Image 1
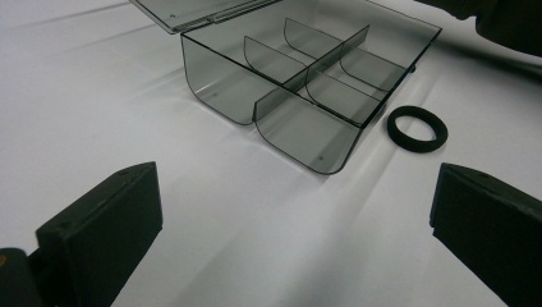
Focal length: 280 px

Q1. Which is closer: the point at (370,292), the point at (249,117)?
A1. the point at (370,292)

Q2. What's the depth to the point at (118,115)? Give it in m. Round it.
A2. 0.18 meters

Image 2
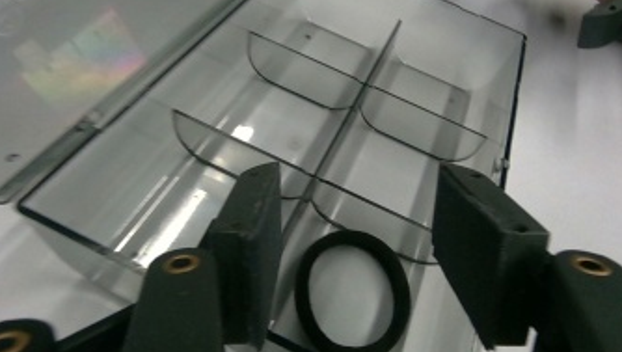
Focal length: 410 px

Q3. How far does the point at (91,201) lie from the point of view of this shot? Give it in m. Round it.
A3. 0.14 meters

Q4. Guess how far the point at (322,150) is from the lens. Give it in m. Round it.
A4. 0.19 meters

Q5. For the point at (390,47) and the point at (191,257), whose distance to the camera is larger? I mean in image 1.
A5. the point at (390,47)

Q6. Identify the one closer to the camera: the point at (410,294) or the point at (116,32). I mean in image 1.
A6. the point at (410,294)

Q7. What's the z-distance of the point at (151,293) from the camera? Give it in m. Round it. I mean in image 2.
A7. 0.06 meters

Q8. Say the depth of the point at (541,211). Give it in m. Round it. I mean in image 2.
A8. 0.19 meters

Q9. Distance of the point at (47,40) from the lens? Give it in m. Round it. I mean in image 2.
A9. 0.20 meters

